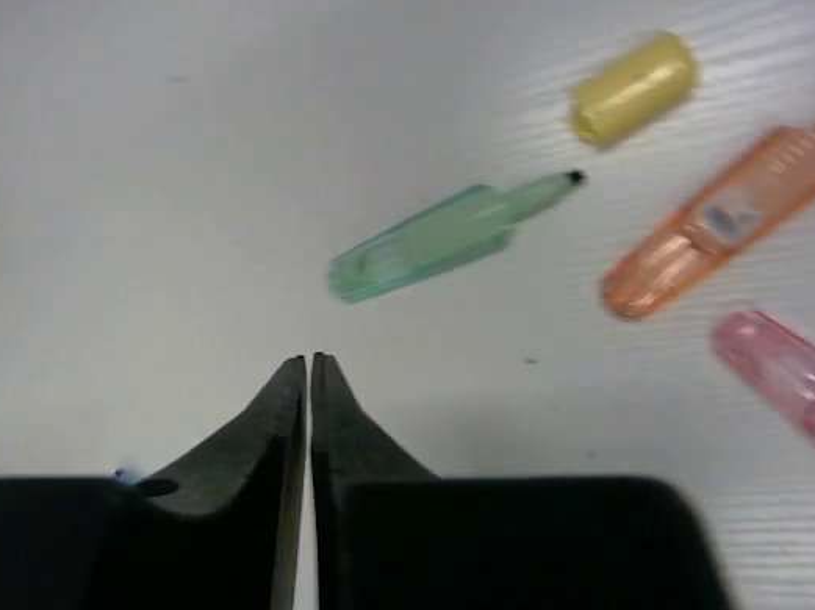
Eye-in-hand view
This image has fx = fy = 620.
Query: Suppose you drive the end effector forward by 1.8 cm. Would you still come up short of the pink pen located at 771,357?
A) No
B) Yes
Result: B) Yes
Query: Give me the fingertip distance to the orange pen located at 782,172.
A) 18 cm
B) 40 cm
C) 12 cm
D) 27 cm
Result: A) 18 cm
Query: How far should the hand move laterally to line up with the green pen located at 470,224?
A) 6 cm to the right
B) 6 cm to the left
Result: A) 6 cm to the right
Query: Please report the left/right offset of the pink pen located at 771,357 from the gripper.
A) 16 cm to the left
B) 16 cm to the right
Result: B) 16 cm to the right
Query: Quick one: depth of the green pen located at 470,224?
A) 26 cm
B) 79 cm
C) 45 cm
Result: A) 26 cm
